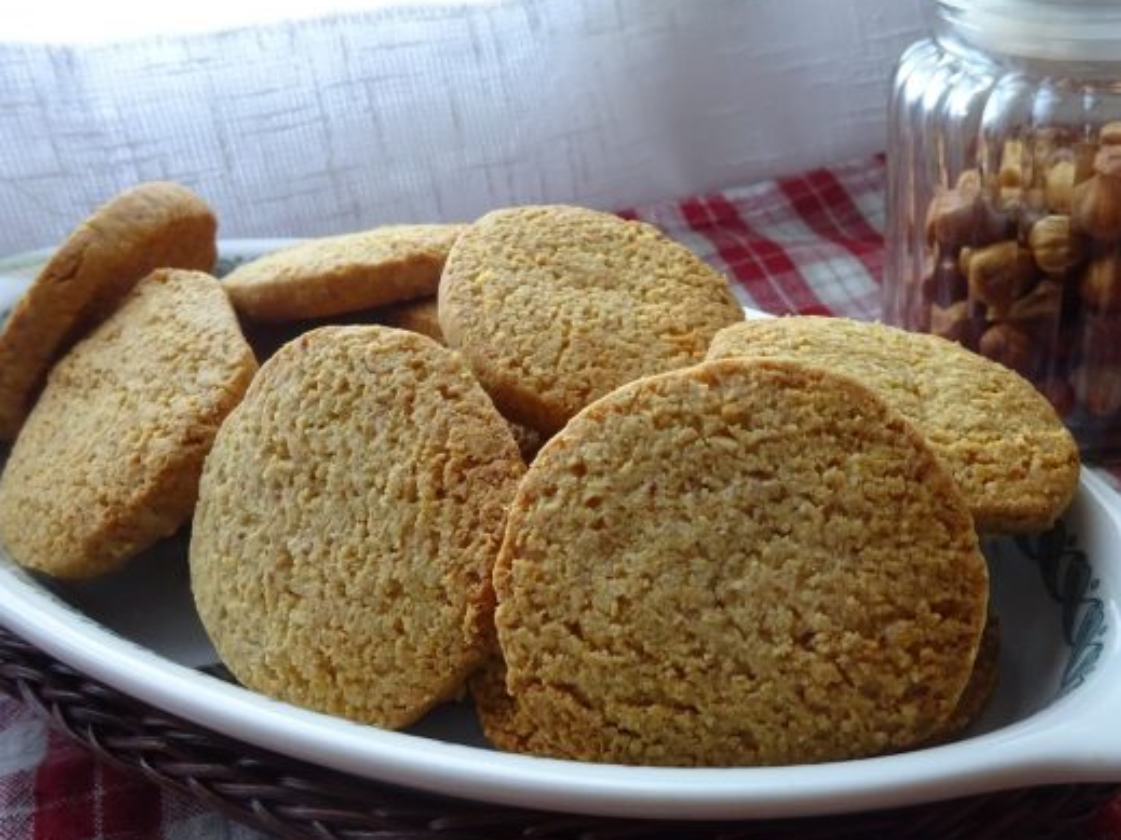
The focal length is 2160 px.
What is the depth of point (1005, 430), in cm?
34.0
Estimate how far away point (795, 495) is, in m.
0.306
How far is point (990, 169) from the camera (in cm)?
44.3
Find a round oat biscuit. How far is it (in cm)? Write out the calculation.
Position in the image: (737, 577)
Endpoints: (500, 603), (979, 551)
Apparent span = sqrt((979 - 500)^2 + (603 - 551)^2) = 482 px
Actual span: about 6.8 cm
Distance from the camera = focal length * actual span / apparent span = 2160 * 6.8 / 482 = 30.5 cm
